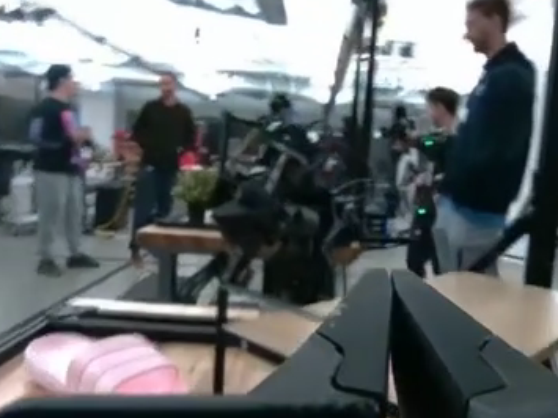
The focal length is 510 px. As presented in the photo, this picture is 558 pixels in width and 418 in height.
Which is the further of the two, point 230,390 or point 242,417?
point 230,390

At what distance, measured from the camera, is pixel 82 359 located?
598 mm

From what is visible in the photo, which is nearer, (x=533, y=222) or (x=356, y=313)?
(x=356, y=313)

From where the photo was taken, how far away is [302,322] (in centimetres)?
43.1

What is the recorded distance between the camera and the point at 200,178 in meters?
2.094

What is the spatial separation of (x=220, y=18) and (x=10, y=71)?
2.100 m

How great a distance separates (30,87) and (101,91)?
69.3 centimetres

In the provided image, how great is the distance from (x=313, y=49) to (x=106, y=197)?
9.962 feet

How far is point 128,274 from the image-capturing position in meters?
4.689

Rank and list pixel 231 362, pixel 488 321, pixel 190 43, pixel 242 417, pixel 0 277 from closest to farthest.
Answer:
pixel 242 417, pixel 488 321, pixel 231 362, pixel 0 277, pixel 190 43

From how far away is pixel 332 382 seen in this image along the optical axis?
60 millimetres

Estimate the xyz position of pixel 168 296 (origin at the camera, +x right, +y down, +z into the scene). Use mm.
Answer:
(-412, 334, 2028)

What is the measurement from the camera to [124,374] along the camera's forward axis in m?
0.562

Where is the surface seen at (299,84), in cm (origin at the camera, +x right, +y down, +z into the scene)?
(20.3, -116.3, 475.8)

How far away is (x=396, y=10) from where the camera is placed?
3.856 m

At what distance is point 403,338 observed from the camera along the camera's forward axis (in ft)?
0.277

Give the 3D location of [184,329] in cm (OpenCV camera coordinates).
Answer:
(-14.1, 18.4, 80.8)

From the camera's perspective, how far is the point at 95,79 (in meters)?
5.226

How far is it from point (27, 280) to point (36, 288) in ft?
0.786

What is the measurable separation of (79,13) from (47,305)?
280.5cm

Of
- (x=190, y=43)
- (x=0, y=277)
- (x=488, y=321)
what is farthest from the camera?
(x=190, y=43)

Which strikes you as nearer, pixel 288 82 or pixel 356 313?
pixel 356 313

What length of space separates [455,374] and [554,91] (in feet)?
2.544
